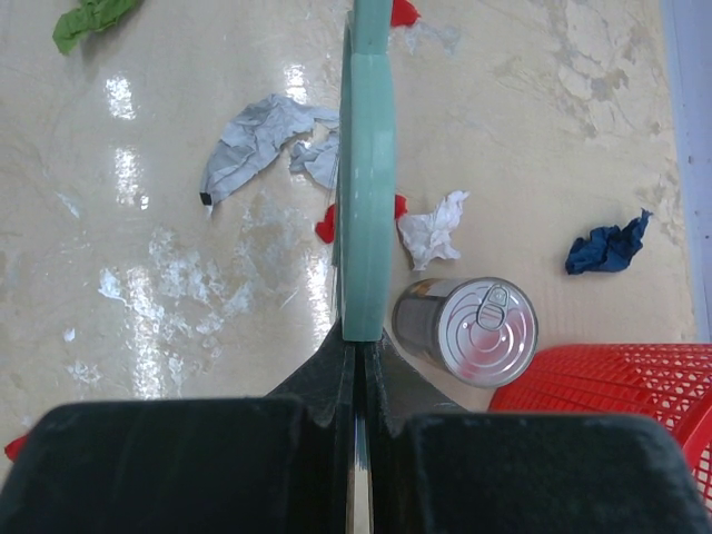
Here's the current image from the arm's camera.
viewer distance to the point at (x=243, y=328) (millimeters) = 365
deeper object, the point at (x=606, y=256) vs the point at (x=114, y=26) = point at (x=606, y=256)
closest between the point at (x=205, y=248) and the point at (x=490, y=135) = point at (x=205, y=248)
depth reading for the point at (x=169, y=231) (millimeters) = 355
